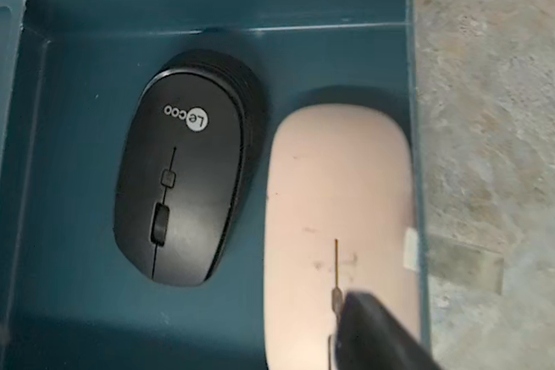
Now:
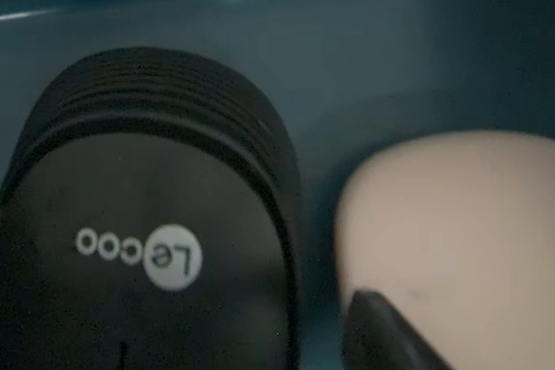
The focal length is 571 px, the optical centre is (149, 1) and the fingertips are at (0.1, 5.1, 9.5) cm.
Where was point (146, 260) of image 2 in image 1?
[187, 119]
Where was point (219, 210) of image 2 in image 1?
[216, 105]
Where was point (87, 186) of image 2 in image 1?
[169, 91]
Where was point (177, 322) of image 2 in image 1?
[196, 142]
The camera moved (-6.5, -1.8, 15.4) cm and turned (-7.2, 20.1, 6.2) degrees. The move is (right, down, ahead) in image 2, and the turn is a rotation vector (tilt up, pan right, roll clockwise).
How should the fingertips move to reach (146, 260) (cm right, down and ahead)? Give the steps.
In image 1: (187, 119)
Lens distortion: small
Without the rotation = (187, 119) rotated by (7.2, -20.1, -6.2) degrees = (-7, 54)
Disparity in y = 54 - 260 = -206 px
Pixels from centre = 54 - 1 = 53 px
Depth = (focal length × move down - pixels from centre × move ahead) / disparity = (571 × (-1.8) - 53 × 15.4) / (-206) = (-1027.8 - 816.2) / (-206) = -1844 / (-206) = 9.0 cm
Right of the camera ≈ -0.1 cm
Down from the camera ≈ 3.8 cm
From the fingertips = (right, down, depth) - fingertips = (-0.1, 3.8, 9.0) - (0.1, 5.1, 9.5) = (-0.2, -1.3, -0.5) cm
Would closing now pinch that exact spot? maybe
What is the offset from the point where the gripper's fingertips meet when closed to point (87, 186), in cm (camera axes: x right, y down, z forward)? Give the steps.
In image 1: (169, 91)
Lens distortion: small
Without the rotation = (169, 91) rotated by (7.2, -20.1, -6.2) degrees = (-30, 29)
Disparity in y = 29 - 186 = -157 px
Pixels from centre = 29 - 1 = 28 px
Depth = (focal length × move down - pixels from centre × move ahead) / disparity = (571 × (-1.8) - 28 × 15.4) / (-157) = (-1027.8 - 431.2) / (-157) = -1459 / (-157) = 9.3 cm
Right of the camera ≈ -1.0 cm
Down from the camera ≈ 2.8 cm
From the fingertips = (right, down, depth) - fingertips = (-1.0, 2.8, 9.3) - (0.1, 5.1, 9.5) = (-1.1, -2.3, -0.2) cm
Would closing now pinch that exact spot? no
